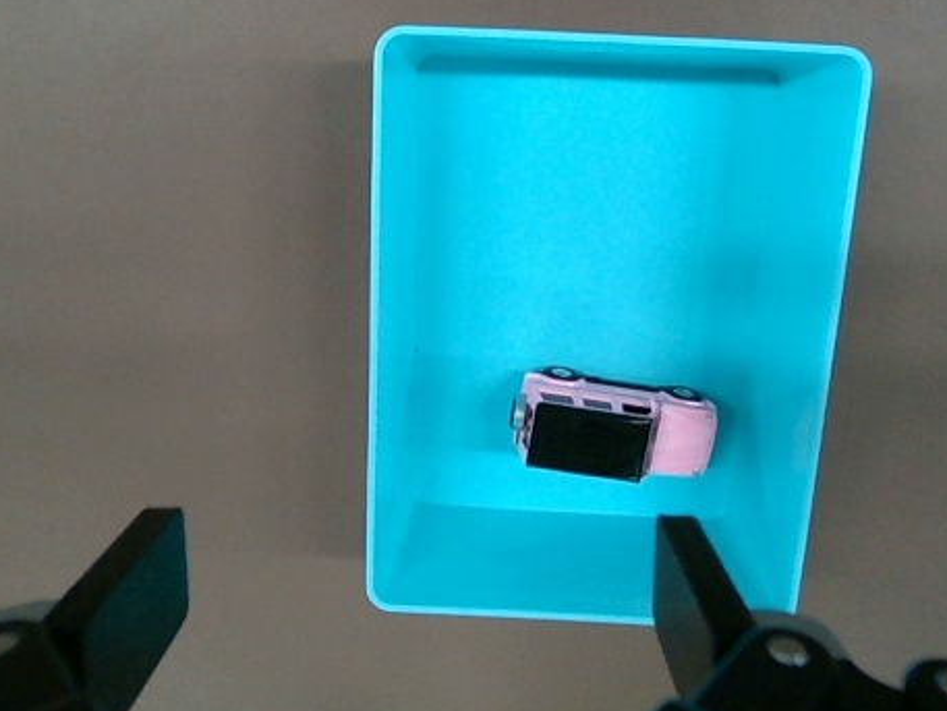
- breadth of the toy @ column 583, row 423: 6 cm
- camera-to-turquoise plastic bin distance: 50 cm
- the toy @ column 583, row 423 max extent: 13 cm
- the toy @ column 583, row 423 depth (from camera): 47 cm
